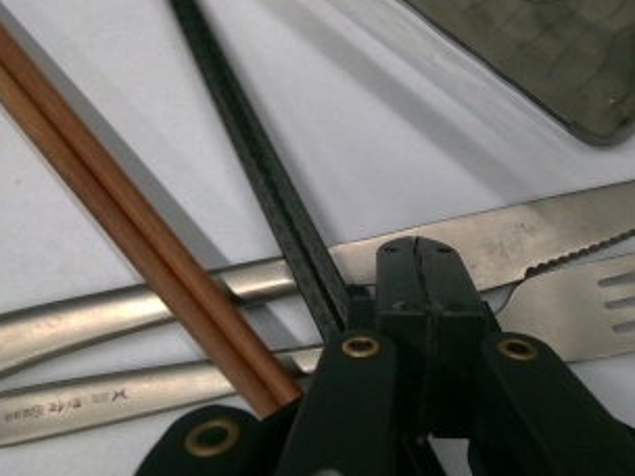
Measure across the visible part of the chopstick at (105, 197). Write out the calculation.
Actual size ≈ 1.1 cm
Opposite edges: (90, 210), (127, 180)
Apparent size = √((127 - 90)² + (210 - 180)²) = 48 px
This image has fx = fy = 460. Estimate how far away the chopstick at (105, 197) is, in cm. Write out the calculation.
Depth = focal length · actual size / apparent size = 460 · 1.1 / 48 = 10.5 cm
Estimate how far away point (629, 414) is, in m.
0.106
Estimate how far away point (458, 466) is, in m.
0.088
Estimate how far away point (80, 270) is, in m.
0.120
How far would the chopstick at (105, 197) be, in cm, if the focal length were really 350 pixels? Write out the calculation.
Depth = focal length · actual size / apparent size = 350 · 1.1 / 48 = 8.0 cm
